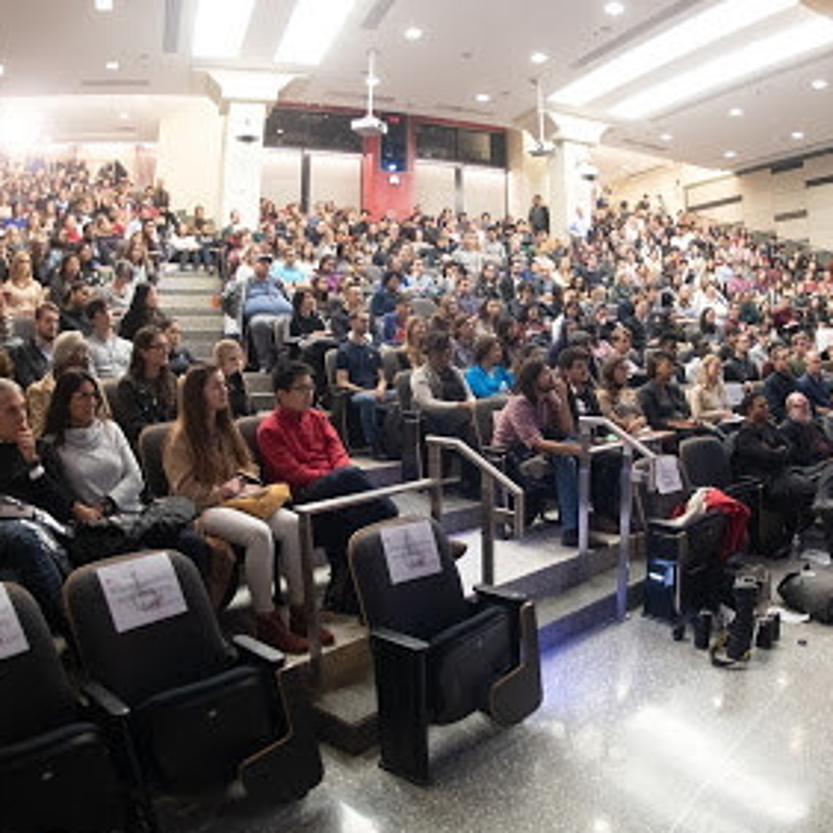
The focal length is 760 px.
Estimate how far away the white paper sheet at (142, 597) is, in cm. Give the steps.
Edge pixels: (106, 603), (178, 579)
True span ≈ 23.3 cm
Span in pixels = √((178 − 106)² + (603 − 579)²) = 76 px
Distance = focal length × true span ÷ span in pixels = 760 × 23.3 ÷ 76 = 233.0 cm
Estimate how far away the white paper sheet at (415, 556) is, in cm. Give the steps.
Edge pixels: (403, 522), (417, 580)
True span ≈ 21.9 cm
Span in pixels = √((417 − 403)² + (580 − 522)²) = 60 px
Distance = focal length × true span ÷ span in pixels = 760 × 21.9 ÷ 60 = 277.4 cm
